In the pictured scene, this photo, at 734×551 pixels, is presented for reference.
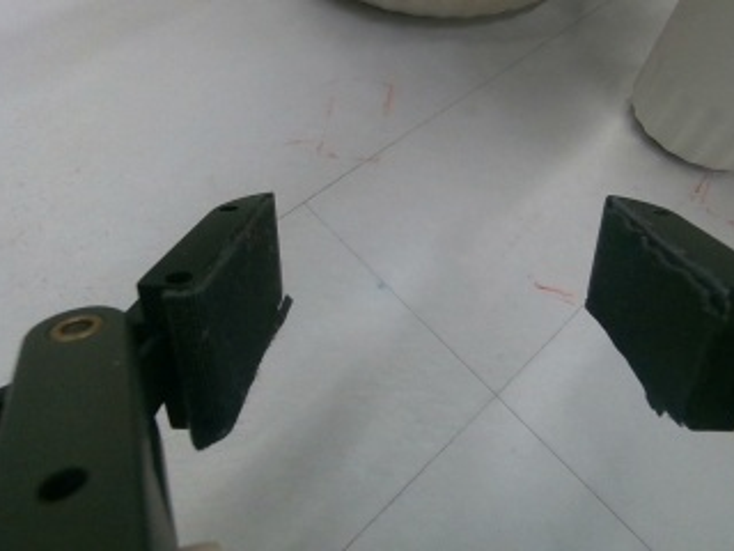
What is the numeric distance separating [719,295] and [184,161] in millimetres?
174

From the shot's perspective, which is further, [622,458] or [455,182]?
[455,182]

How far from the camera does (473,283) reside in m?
0.164

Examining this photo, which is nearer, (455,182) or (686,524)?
(686,524)

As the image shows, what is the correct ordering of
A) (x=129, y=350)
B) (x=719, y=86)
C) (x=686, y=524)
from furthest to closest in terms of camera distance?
(x=719, y=86) → (x=686, y=524) → (x=129, y=350)

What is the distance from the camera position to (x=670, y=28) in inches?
6.50

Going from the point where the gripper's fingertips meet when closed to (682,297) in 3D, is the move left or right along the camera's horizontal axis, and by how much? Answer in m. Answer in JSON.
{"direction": "right", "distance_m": 0.038}

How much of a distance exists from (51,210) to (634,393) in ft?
0.657

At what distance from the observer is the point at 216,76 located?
0.688 ft

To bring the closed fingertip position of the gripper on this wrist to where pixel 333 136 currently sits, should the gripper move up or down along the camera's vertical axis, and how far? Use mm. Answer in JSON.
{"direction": "up", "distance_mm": 49}

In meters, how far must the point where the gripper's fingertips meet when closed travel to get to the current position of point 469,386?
0.058

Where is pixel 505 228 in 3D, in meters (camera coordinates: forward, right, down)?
(0.175, 0.050, -0.017)

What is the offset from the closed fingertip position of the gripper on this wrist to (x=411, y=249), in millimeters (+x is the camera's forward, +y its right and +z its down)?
(63, 3, -4)

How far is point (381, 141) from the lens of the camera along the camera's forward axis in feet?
0.636

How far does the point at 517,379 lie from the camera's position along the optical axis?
14.8 cm

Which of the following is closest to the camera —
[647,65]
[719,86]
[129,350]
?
[129,350]

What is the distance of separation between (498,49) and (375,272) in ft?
0.418

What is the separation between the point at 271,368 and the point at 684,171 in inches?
6.79

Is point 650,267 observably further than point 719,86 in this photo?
No

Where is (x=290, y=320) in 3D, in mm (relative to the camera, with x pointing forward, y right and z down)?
(158, -24, 14)

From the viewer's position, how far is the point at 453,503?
132mm

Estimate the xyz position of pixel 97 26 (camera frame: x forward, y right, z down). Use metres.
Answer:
(0.224, -0.117, -0.108)

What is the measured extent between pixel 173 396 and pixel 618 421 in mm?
123

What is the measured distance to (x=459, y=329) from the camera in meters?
0.156

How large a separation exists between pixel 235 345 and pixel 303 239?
8.6 cm

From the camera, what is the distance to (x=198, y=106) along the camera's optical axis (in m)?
0.202

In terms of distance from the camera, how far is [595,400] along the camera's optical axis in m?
0.145
